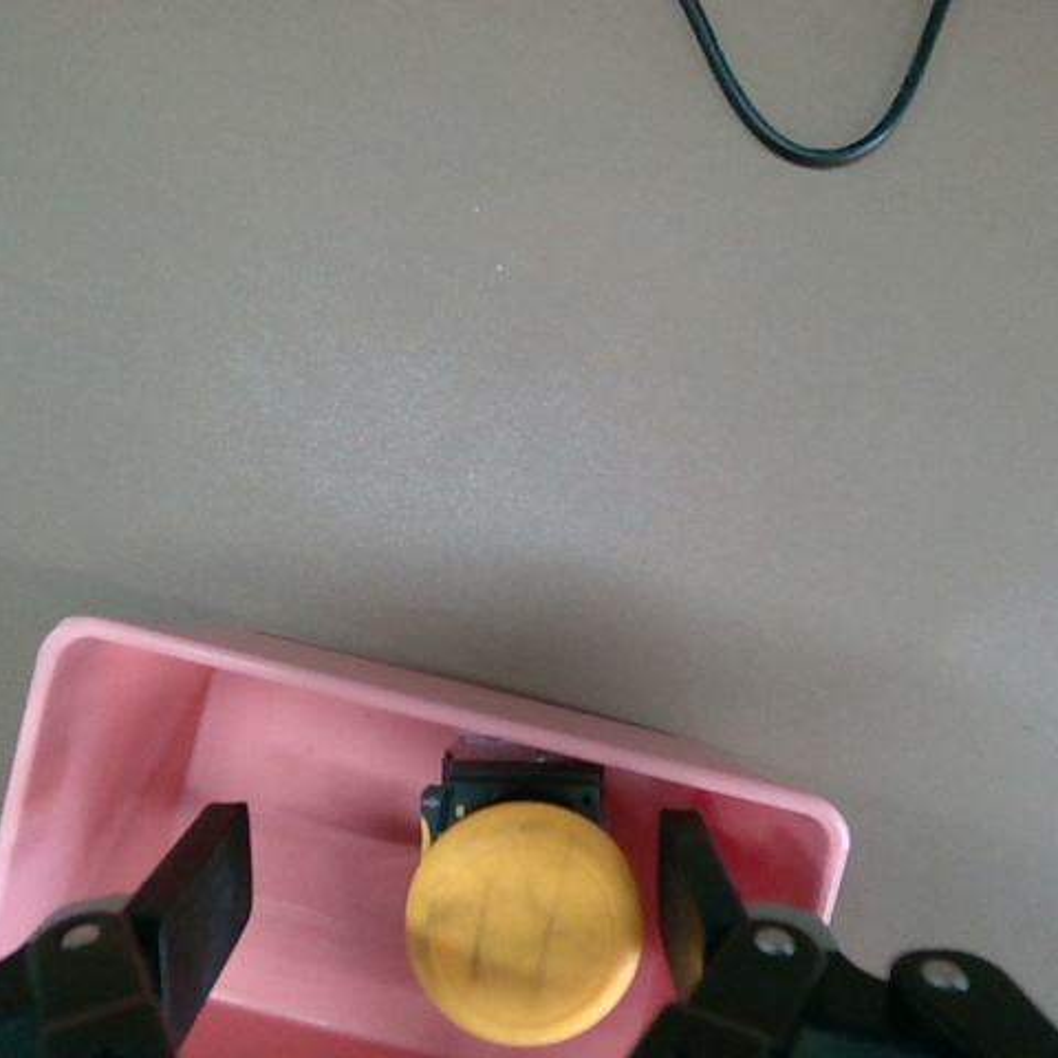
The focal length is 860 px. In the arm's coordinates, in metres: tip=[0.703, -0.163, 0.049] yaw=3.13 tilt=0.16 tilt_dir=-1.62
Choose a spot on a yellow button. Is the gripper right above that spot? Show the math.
Yellow button: pixel (523, 915)
Going straight down, the gripper lands at: (460, 842)
Error right in the image: about 0.011 m
Error up in the image: about -0.004 m
Image right, in the arm's axes = (cos(yaw), sin(yaw)) = (cos(3.13), sin(3.13)) = (-1.000, 0.012)
Image up, in the arm's axes = (-sin(yaw), cos(yaw)) = (-0.012, -1.000)
Move = error right * image right + error up * image up = 0.011 * (-1.000, 0.012) + (-0.004) * (-0.012, -1.000) = (-0.011, 0.004) m
Target = tip + move = (0.703, -0.163) + (-0.011, 0.004) = (0.692, -0.159) m
Length of the move = sqrt((-0.011)^2 + 0.004^2) = 0.012 m
Lined up (within 0.02 m)? 0.012 < 0.02, so yes
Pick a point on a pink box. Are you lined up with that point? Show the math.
Pink box: pixel (150, 726)
Going straight down, the gripper lands at: (460, 842)
Error right in the image: about -0.069 m
Error up in the image: about 0.019 m
Image right, in the arm's axes = (cos(yaw), sin(yaw)) = (cos(3.13), sin(3.13)) = (-1.000, 0.012)
Image up, in the arm's axes = (-sin(yaw), cos(yaw)) = (-0.012, -1.000)
Move = error right * image right + error up * image up = -0.069 * (-1.000, 0.012) + 0.019 * (-0.012, -1.000) = (0.069, -0.020) m
Target = tip + move = (0.703, -0.163) + (0.069, -0.020) = (0.772, -0.183) m
Length of the move = sqrt(0.069^2 + (-0.020)^2) = 0.072 m
Lined up (within 0.02 m)? 0.072 >= 0.02, so no
